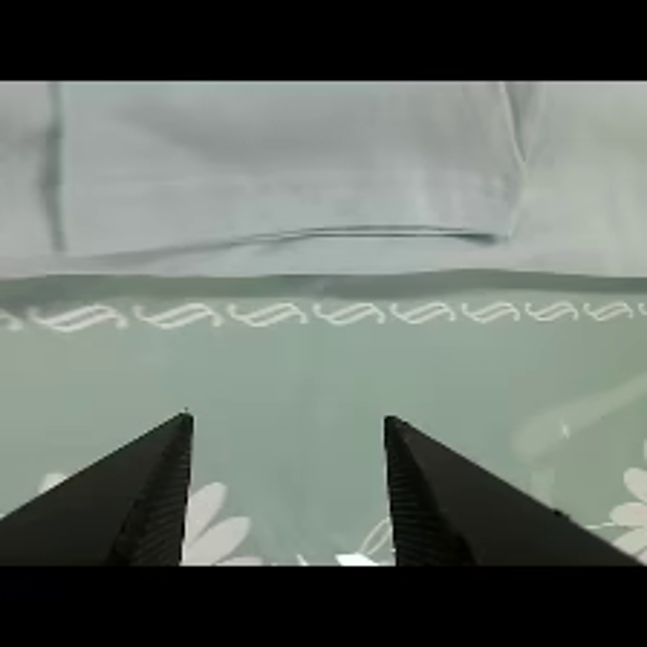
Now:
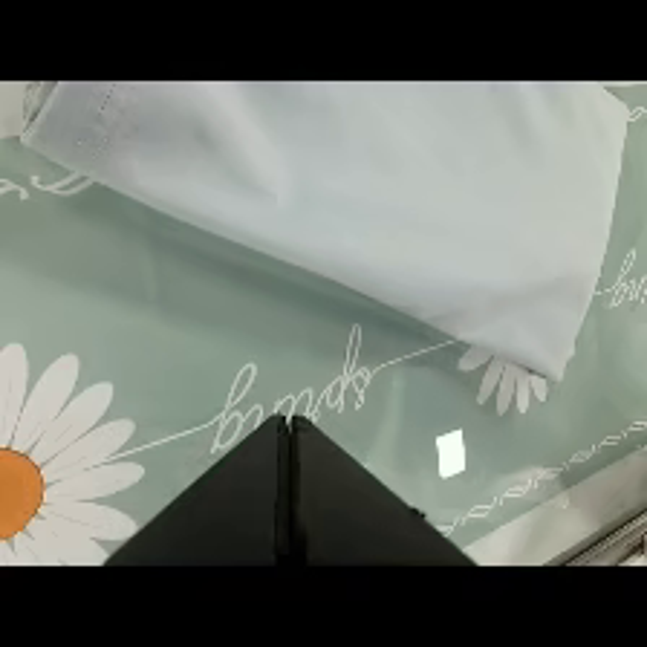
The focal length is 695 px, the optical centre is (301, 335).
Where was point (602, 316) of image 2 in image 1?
out of view
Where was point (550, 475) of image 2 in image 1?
out of view
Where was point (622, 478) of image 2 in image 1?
out of view
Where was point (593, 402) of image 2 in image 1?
out of view
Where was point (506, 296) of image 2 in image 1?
out of view
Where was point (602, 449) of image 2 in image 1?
out of view
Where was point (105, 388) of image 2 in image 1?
[247, 521]
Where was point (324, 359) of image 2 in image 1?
hidden
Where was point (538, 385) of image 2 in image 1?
out of view
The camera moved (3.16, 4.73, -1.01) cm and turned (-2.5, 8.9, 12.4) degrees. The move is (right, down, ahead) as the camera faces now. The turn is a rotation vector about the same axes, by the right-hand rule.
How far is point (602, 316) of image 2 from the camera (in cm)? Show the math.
Same point in image 1: out of view, so can't triangulate
Estimated depth ≈ 46.7 cm
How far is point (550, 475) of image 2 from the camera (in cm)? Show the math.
Same point in image 1: out of view, so can't triangulate
Estimated depth ≈ 45.7 cm
